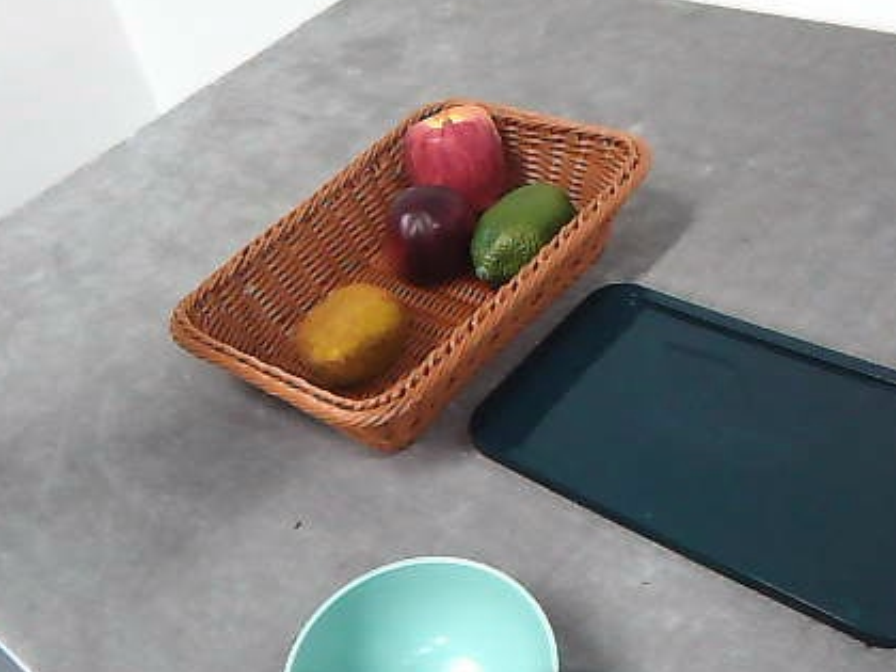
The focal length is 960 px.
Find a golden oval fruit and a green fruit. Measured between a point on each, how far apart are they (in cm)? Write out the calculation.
Golden oval fruit: at (353, 331), depth ≈ 56.1 cm
Green fruit: at (521, 229), depth ≈ 59.3 cm
Gap across the image ≈ 12.2 cm
Depth gap = 59.3 - 56.1 = 3.2 cm
Distance = sqrt(gap across the image^2 + depth gap^2) = sqrt(12.2^2 + 3.2^2) = 12.6 cm
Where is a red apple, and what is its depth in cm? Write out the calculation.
Position in the image: (457, 150)
Edges: (407, 177), (504, 145)
Size in the image = sqrt((504 - 407)^2 + (177 - 145)^2) = 102 px
True size ≈ 6.9 cm
Depth = focal length * true size / size in the image = 960 * 6.9 / 102 = 64.9 cm
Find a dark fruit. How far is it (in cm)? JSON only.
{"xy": [429, 229], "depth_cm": 60.7}
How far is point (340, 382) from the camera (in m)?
0.572
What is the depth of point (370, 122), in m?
0.829
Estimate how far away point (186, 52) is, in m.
1.335
